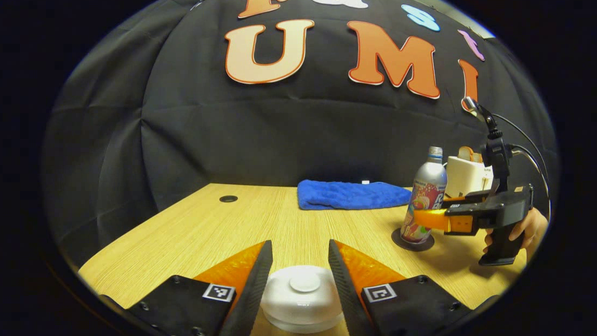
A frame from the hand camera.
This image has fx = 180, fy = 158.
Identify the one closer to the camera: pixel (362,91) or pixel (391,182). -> pixel (362,91)
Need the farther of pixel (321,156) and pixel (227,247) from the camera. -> pixel (321,156)
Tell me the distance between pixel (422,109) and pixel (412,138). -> 13.0 cm
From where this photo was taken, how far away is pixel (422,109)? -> 45.4 cm
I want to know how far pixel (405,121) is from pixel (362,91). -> 18.6 cm
